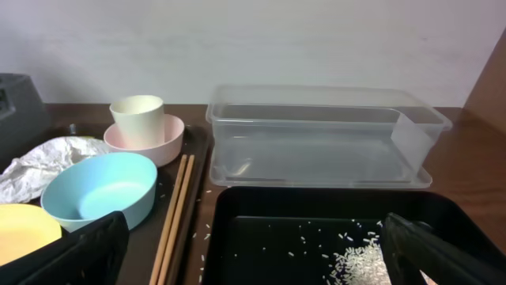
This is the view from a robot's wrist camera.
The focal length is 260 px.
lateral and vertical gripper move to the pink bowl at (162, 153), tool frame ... 13.3 cm to the left and 10.4 cm down
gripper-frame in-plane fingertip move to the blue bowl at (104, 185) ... 19.7 cm to the left and 12.5 cm down
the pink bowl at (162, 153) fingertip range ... 31.5 cm
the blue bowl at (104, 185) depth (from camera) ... 34.2 cm
